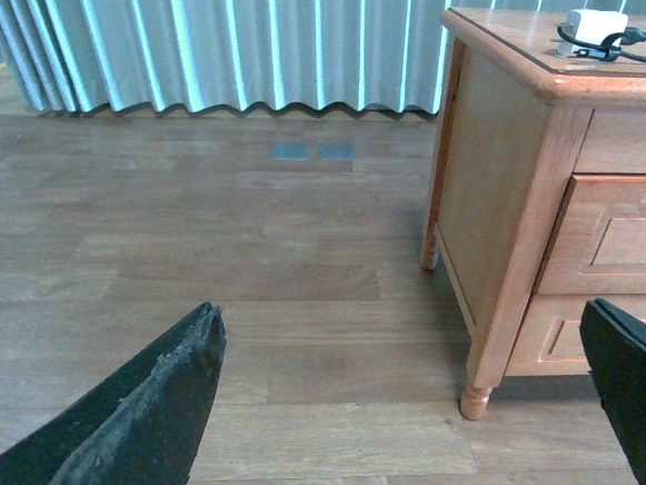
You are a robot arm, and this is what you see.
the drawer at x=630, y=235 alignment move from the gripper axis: 268 mm right, 159 mm down.
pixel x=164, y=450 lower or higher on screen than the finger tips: Lower.
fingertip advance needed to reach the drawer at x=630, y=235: 303 mm.
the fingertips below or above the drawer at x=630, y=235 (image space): Below.
